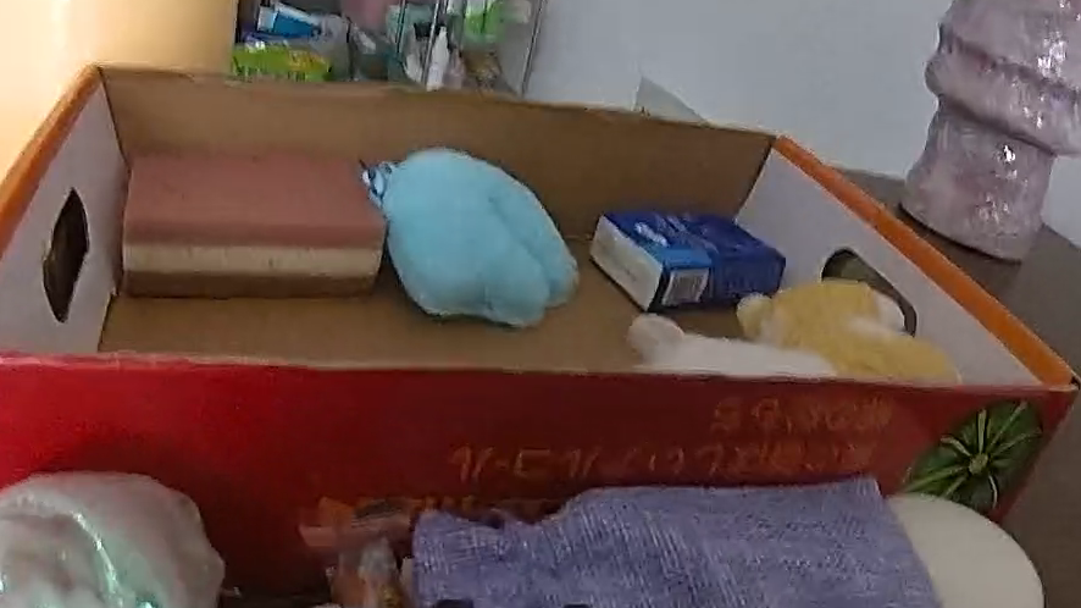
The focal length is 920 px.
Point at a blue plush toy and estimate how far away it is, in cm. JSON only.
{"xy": [475, 238], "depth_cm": 34.1}
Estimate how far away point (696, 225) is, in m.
0.42
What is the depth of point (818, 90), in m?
1.12
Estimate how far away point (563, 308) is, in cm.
37.6
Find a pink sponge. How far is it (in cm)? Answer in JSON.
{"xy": [249, 226], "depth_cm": 32.2}
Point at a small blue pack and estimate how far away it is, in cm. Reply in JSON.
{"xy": [688, 256], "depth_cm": 38.6}
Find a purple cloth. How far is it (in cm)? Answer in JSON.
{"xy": [682, 574], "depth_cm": 17.1}
